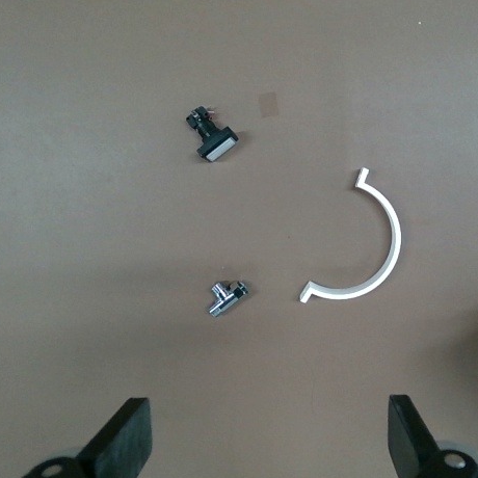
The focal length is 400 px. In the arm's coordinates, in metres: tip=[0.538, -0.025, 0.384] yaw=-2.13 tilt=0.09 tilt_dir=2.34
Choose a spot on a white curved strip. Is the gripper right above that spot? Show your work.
White curved strip: at (337, 294)
Going straight down, the gripper lands at: (295, 249)
Offset right in the picture ≈ 0.055 m
Offset up in the picture ≈ -0.059 m
Picture right, in the arm's axes = (cos(yaw), sin(yaw)) = (cos(-2.13), sin(-2.13)) = (-0.531, -0.848)
Picture up, in the arm's axes = (-sin(yaw), cos(yaw)) = (0.848, -0.531)
Move = offset right × picture right + offset up × picture up = 0.055 × (-0.531, -0.848) + (-0.059) × (0.848, -0.531) = (-0.079, -0.015) m
Goal = tip + move = (0.538, -0.025) + (-0.079, -0.015) = (0.459, -0.040) m
Distance to move = √((-0.079)² + (-0.015)²) = 0.080 m
Lined up (within 0.02 m)? 0.080 ≥ 0.02, so no
